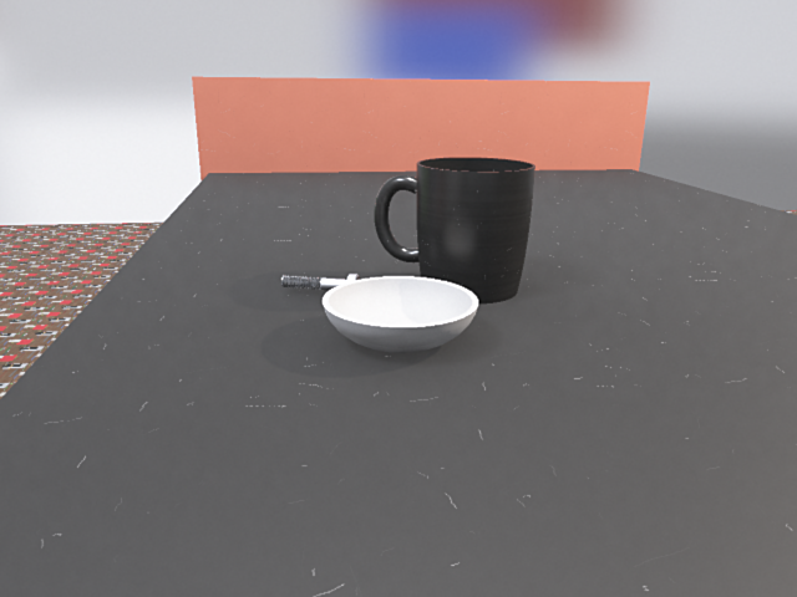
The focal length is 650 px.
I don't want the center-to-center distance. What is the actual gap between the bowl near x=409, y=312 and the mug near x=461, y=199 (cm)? About 2.6 centimetres
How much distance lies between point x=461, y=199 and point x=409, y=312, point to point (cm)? About 7.4 centimetres
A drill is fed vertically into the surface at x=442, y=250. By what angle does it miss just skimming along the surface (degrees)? About 4°
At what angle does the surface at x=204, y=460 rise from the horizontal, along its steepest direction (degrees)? About 0°
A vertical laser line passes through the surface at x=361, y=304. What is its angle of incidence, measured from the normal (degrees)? About 50°
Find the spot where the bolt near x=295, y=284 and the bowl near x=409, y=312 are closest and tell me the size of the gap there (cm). About 3.0 centimetres
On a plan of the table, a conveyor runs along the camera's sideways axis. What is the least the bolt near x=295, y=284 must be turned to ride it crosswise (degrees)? About 79°
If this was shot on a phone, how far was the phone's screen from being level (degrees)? About 71°
